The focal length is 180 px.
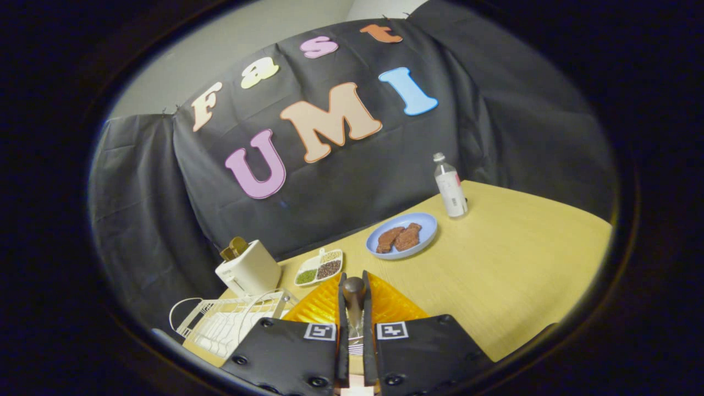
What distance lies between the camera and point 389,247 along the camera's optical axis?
43.9 cm

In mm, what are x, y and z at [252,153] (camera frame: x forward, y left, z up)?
(728, 496, 281)

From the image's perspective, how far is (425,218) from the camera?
1.583 feet

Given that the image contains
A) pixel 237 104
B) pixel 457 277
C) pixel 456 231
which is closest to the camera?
pixel 457 277

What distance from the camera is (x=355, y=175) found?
733 millimetres

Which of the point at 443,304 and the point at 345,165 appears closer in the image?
the point at 443,304

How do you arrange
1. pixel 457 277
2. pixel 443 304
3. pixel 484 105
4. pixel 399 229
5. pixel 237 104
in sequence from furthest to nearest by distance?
pixel 237 104 > pixel 484 105 > pixel 399 229 > pixel 457 277 > pixel 443 304

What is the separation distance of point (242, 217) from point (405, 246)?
2.624 ft

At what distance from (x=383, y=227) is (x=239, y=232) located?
76.5 cm

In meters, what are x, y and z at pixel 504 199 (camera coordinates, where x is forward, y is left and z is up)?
(0.415, -0.452, 0.018)

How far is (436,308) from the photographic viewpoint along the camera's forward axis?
0.216 m

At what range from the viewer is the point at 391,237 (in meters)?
0.480

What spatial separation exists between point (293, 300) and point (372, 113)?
0.777 meters

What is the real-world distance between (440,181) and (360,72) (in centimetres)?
68.6

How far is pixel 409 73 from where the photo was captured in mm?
581

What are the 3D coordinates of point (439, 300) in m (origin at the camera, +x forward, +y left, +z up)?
(0.229, -0.134, -0.177)

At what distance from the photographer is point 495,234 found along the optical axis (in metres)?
0.309

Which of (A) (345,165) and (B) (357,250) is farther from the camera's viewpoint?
(A) (345,165)

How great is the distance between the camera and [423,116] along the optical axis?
2.084ft

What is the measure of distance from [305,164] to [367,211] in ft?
1.149

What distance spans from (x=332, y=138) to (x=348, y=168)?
160 mm

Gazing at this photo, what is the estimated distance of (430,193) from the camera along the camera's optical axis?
0.716 m

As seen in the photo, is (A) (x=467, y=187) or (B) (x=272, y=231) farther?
(B) (x=272, y=231)
